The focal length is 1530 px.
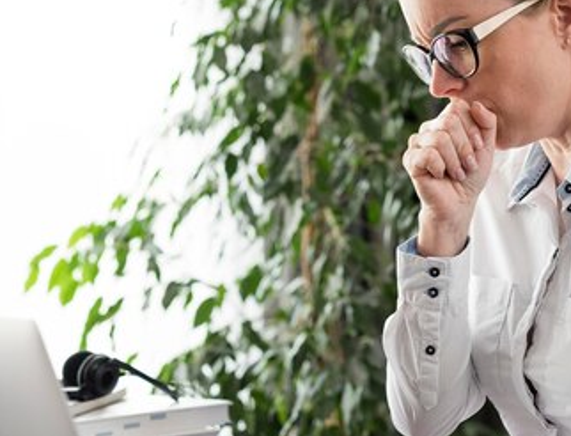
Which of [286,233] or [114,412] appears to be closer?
[114,412]

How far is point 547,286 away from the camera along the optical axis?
1.69 m

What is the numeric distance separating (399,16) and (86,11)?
2.06 ft

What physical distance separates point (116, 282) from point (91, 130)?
1.02ft

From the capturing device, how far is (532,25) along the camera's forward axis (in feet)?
5.42

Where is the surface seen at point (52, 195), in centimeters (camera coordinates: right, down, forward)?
(-45, -4, 295)

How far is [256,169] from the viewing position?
2.86m

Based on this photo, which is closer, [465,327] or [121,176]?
[465,327]

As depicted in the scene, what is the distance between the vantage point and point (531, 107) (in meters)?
1.66

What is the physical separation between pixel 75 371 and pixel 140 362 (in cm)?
128

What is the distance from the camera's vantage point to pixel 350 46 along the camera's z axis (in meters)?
2.85

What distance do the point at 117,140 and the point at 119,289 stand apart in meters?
0.30

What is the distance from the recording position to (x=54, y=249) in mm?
2736

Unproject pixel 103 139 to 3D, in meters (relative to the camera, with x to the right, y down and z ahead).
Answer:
(-0.36, -0.15, 3.00)

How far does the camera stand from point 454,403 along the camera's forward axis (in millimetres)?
1765

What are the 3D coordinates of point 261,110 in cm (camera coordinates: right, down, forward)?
(-4, -20, 286)

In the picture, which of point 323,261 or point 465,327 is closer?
point 465,327

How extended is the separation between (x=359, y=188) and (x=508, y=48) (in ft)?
3.82

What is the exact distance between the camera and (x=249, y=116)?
2796 millimetres

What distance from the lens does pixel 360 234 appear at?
3297 mm

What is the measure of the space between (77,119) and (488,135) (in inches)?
57.0
